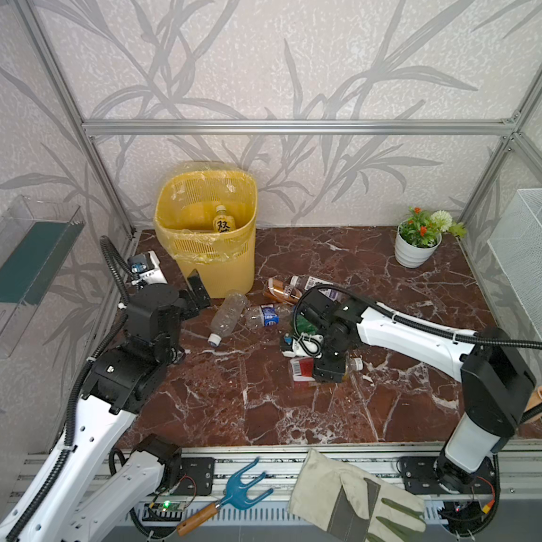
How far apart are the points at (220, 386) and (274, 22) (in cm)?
87.5
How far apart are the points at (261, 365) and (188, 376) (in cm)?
19.0
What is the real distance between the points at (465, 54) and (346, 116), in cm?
30.8
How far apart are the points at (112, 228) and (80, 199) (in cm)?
19.9
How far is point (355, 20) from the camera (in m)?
0.787
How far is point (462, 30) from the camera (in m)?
0.803
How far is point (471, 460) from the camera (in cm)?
60.7
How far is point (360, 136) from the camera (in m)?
1.017
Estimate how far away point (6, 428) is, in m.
0.728
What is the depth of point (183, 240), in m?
0.796
